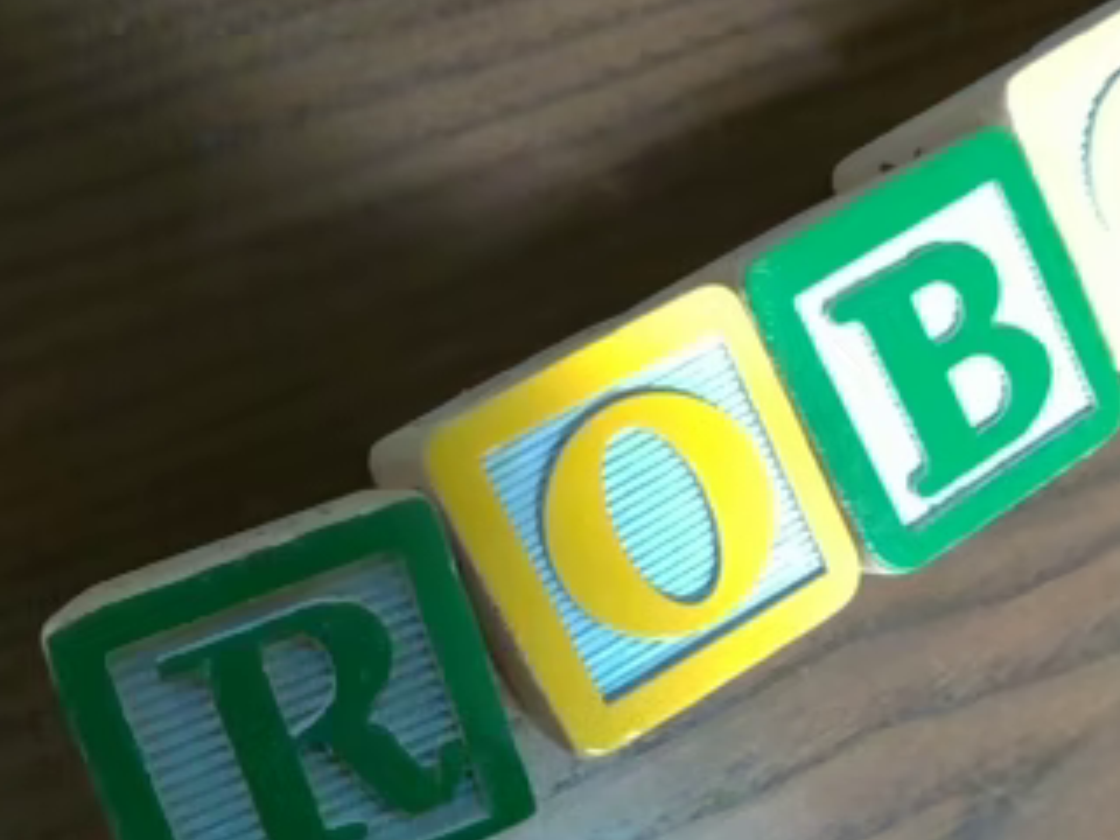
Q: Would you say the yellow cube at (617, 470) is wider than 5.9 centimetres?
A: no
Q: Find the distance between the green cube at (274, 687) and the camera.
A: Looks like 8.4 centimetres.
